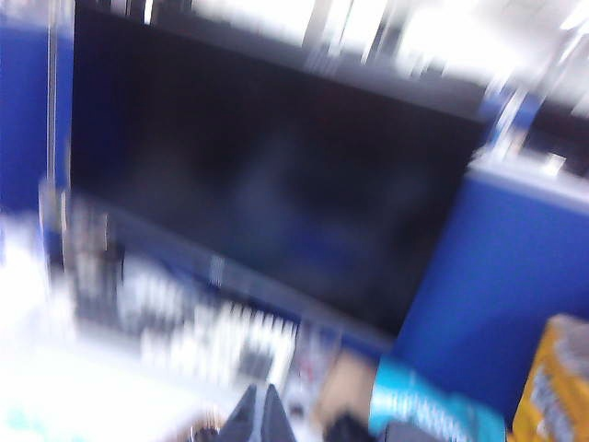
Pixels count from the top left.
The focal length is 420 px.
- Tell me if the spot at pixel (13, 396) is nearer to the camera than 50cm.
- No
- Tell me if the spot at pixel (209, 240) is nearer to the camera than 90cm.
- Yes
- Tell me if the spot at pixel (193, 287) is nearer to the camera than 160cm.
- Yes
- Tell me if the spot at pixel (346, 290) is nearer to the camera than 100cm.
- Yes
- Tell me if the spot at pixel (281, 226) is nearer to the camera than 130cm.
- Yes
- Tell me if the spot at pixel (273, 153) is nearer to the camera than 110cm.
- Yes
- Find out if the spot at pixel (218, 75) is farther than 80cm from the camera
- No
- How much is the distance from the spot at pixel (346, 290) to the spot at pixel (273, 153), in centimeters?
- 22.8cm
